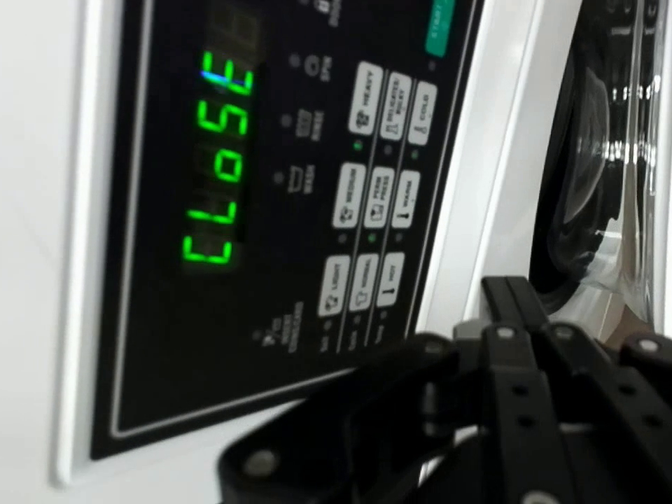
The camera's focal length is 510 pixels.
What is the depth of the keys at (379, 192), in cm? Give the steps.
Actual size ~ 2.4 cm
Opposite edges: (373, 228), (384, 167)
Size in the image = sqrt((384 - 373)**2 + (228 - 167)**2) = 62 px
Distance = focal length * actual size / size in the image = 510 * 2.4 / 62 = 19.7 cm
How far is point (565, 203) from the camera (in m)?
0.504
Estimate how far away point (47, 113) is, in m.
0.114
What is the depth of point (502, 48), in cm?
22.9
